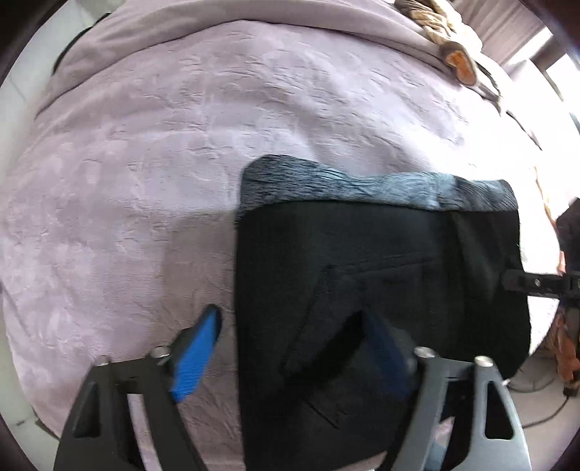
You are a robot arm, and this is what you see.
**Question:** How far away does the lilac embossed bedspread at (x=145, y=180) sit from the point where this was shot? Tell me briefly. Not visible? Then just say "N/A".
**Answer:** It's 15.3 centimeters away.

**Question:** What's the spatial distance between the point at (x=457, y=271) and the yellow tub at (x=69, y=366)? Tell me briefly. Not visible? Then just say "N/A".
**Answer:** N/A

